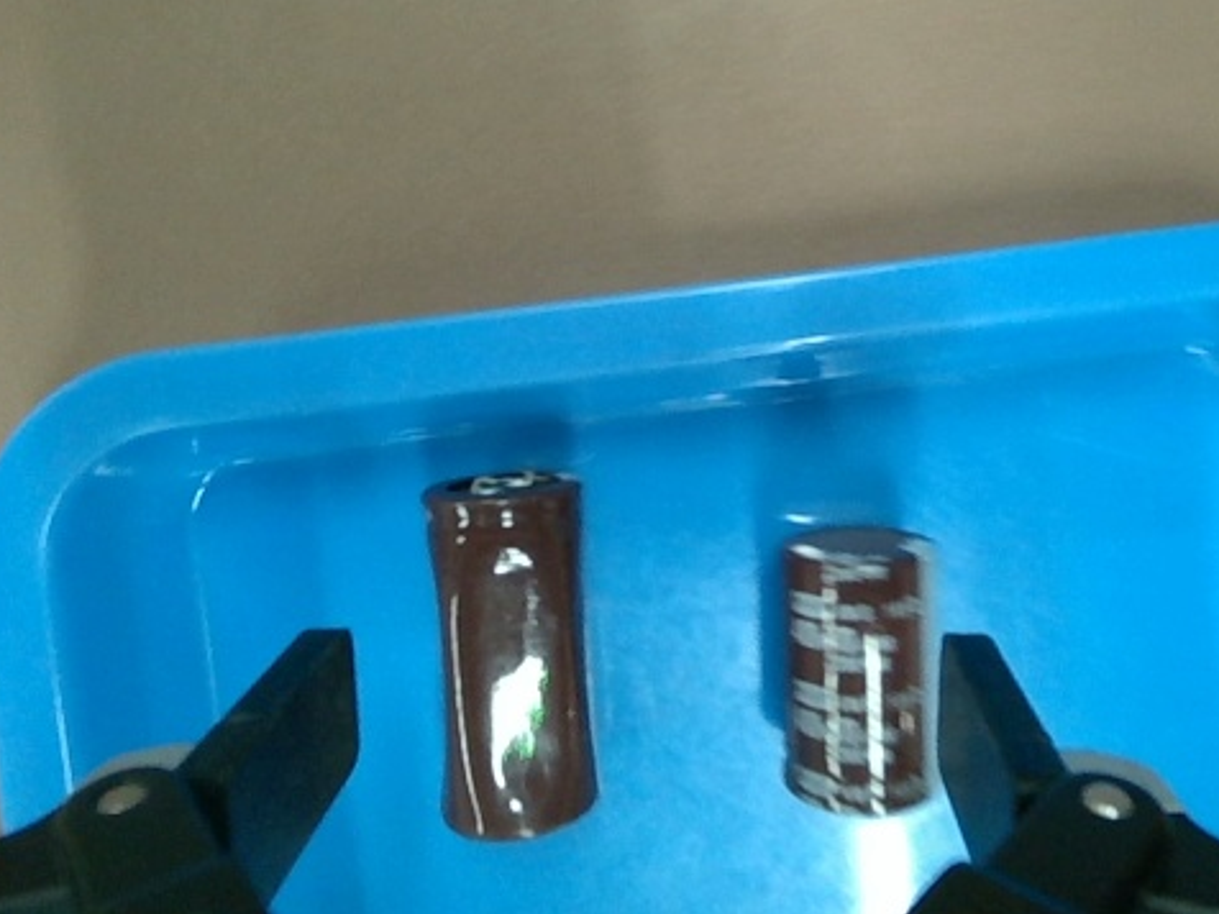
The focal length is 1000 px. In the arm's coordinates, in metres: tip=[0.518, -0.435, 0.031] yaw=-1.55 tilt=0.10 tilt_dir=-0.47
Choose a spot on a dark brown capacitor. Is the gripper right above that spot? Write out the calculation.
Dark brown capacitor: at (505, 531)
Going straight down, the gripper lands at: (651, 618)
Gap right in the picture ≈ -0.023 m
Gap up in the picture ≈ 0.025 m
Picture right, in the arm's axes = (cos(yaw), sin(yaw)) = (cos(-1.55), sin(-1.55)) = (0.021, -1.000)
Picture up, in the arm's axes = (-sin(yaw), cos(yaw)) = (1.000, 0.021)
Move = gap right · picture right + gap up · picture up = -0.023 · (0.021, -1.000) + 0.025 · (1.000, 0.021) = (0.025, 0.024) m
New position = tip + move = (0.518, -0.435) + (0.025, 0.024) = (0.543, -0.411) m
Distance to move = √(0.025² + 0.024²) = 0.035 m
Lined up (within 0.02 m)? 0.035 ≥ 0.02, so no
